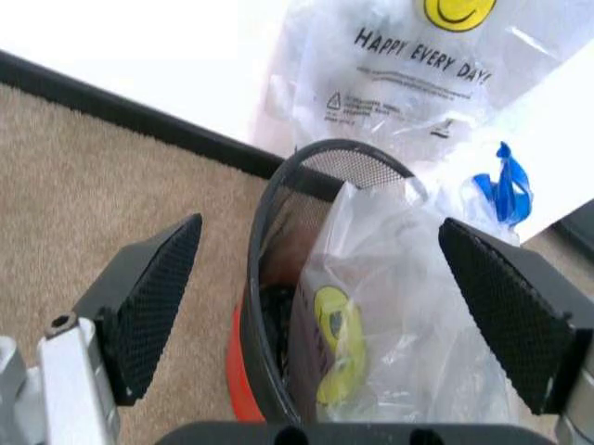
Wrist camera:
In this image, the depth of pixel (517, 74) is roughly 39 cm.
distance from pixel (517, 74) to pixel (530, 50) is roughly 3 cm
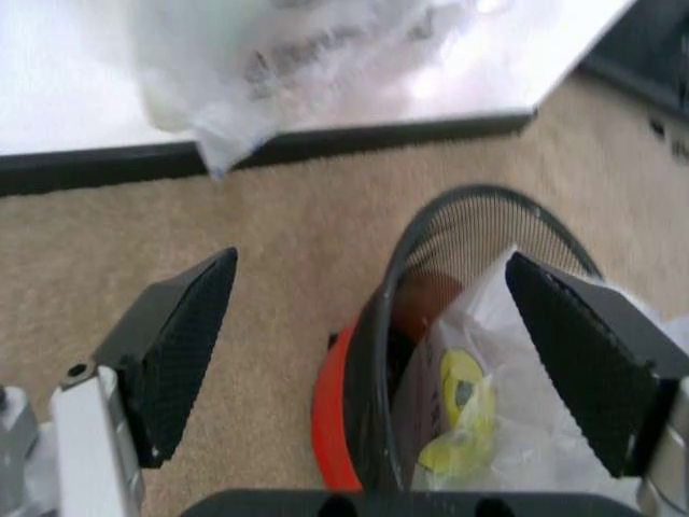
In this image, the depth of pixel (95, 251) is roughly 41 cm.
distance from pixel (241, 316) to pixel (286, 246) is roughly 10 cm
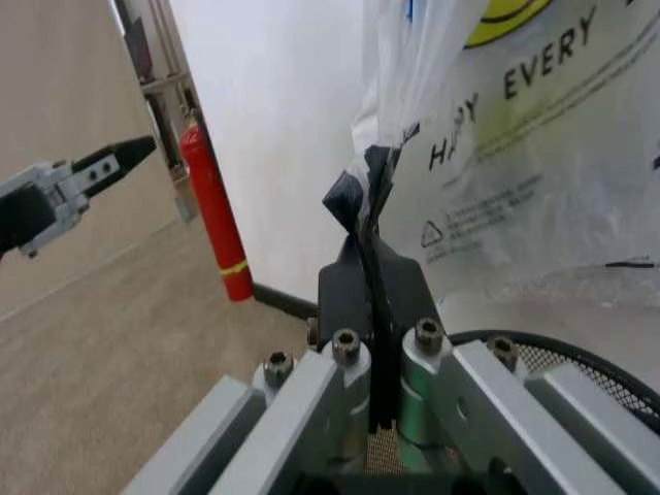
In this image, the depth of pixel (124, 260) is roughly 184 cm.
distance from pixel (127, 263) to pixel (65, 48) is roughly 88 cm
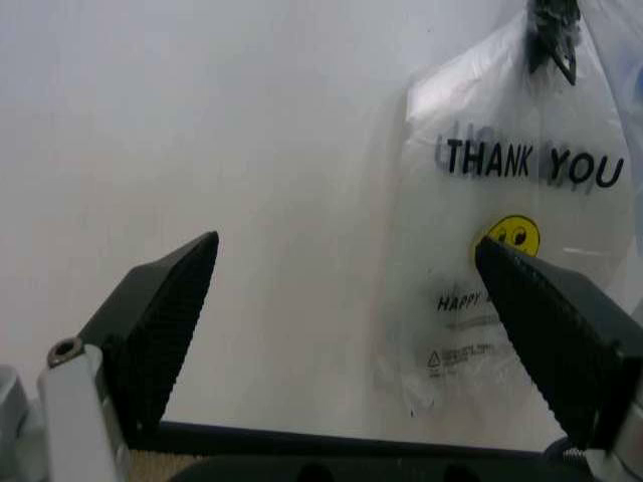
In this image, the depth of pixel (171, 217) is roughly 49 cm.
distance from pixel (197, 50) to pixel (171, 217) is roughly 18 cm
